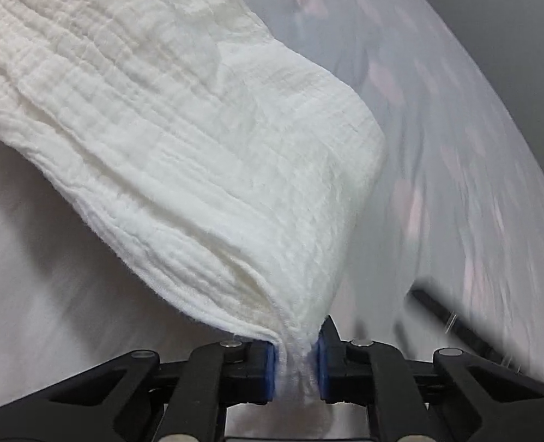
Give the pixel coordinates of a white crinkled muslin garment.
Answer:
(144, 73)

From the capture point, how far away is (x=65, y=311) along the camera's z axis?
0.524 ft

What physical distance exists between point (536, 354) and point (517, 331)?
0.099 m

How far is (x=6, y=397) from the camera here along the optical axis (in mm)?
127

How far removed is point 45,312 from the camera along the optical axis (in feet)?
0.505

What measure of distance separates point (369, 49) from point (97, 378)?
0.491 metres

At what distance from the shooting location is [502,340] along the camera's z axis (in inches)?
17.08

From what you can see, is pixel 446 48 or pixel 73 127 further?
pixel 446 48

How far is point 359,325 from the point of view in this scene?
0.271 metres

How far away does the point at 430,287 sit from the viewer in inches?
13.97

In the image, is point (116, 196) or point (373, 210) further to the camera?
point (373, 210)

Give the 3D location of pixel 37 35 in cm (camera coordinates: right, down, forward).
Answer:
(-10.1, -7.9, 14.0)

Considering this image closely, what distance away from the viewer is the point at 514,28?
1399mm

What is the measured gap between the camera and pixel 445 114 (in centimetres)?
57.2

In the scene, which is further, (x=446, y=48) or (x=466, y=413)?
(x=446, y=48)

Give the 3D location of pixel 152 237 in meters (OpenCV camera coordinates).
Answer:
(-0.038, 0.005, 0.127)

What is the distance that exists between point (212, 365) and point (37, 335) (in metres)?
0.104

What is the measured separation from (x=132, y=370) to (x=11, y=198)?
12.7cm
